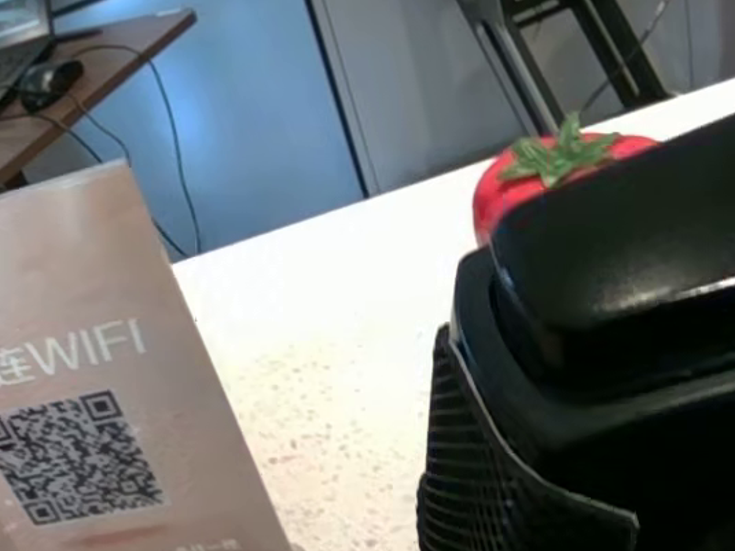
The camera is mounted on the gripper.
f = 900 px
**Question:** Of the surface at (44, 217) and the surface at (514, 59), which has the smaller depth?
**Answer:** the surface at (44, 217)

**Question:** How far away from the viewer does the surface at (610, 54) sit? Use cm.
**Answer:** 137 cm

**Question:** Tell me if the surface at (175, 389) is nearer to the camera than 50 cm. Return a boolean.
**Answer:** true

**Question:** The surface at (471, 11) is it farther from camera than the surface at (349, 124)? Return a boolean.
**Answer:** false

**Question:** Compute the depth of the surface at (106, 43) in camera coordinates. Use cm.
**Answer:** 116 cm

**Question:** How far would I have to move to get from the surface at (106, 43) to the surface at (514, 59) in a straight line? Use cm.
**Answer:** 58 cm

